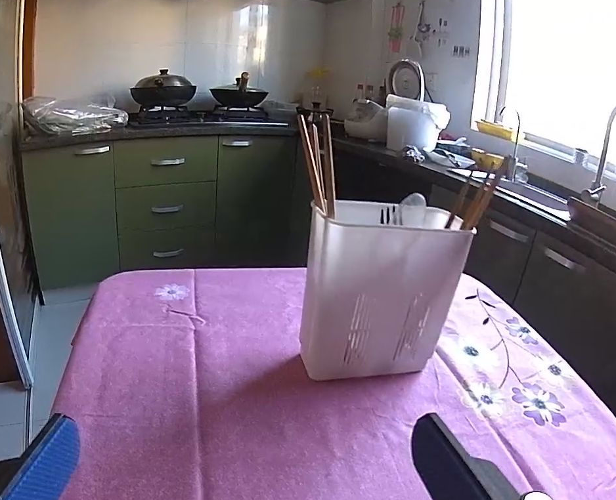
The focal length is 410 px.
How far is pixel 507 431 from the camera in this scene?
0.327 metres

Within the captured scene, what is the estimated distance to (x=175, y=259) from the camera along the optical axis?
6.164ft

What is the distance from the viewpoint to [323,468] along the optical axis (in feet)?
0.895

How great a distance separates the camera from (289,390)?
351mm

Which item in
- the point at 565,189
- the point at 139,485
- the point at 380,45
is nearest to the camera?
the point at 139,485

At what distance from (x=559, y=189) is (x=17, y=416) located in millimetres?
2112

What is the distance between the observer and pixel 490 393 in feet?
1.239

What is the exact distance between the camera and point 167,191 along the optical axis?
1.724 m

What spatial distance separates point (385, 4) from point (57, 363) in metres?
2.407

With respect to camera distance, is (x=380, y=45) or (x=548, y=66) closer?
(x=548, y=66)

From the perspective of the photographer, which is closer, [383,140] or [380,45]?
[383,140]

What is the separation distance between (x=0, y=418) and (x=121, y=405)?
1.142 meters

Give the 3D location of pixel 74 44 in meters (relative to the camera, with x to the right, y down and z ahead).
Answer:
(-1.149, -1.136, 1.667)

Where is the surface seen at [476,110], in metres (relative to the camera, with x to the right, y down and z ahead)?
(0.785, -0.653, 1.673)

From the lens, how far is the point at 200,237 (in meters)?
1.895

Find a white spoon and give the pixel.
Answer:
(414, 203)

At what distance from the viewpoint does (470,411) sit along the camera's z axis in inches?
13.77

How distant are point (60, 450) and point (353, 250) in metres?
0.258
